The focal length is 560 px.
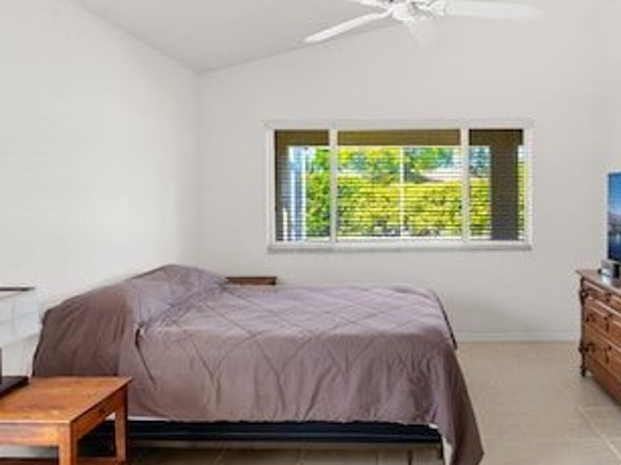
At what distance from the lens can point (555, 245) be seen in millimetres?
4921

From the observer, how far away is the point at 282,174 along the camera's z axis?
548 cm

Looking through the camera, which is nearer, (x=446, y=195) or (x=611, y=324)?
(x=611, y=324)

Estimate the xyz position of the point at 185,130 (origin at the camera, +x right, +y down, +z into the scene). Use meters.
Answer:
(-1.06, -0.92, 5.18)

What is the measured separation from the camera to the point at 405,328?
2.96m

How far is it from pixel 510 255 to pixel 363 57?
2.30 metres

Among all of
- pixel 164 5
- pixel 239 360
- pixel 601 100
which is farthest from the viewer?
pixel 601 100

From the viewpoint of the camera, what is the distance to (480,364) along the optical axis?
14.6ft

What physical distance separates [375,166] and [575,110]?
1.94 meters

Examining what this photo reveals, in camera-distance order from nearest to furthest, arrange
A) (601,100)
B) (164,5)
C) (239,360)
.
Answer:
(239,360) < (164,5) < (601,100)

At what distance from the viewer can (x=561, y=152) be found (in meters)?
4.84

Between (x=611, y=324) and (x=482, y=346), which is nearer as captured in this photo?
(x=611, y=324)

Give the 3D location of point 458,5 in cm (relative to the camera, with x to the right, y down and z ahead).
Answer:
(69, -106, 247)

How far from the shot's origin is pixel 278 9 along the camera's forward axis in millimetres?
4036

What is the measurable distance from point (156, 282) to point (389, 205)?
7.85 feet

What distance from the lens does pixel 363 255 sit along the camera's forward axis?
17.3 ft

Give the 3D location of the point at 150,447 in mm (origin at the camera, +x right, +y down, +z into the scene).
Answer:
(-824, 1151, 3348)

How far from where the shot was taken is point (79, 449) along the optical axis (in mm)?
3274

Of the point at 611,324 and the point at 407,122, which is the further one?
the point at 407,122

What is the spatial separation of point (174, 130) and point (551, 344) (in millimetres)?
3786

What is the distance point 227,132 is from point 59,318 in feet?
8.75

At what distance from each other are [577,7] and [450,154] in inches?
70.2

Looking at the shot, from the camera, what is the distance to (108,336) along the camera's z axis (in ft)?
10.2
